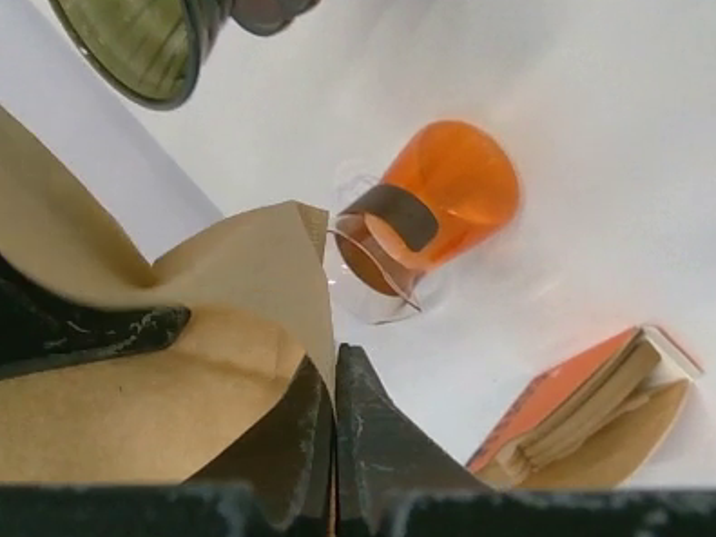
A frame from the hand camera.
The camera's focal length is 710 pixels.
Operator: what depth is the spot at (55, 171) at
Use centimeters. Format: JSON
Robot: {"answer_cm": 15}
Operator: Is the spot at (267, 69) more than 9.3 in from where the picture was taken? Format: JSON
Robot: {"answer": true}
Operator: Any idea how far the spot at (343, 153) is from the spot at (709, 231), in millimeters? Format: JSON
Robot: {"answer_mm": 288}
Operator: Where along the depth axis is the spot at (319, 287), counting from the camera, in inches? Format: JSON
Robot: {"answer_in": 6}
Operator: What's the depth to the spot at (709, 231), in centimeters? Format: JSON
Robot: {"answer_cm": 40}
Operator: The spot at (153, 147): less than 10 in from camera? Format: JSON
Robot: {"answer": false}
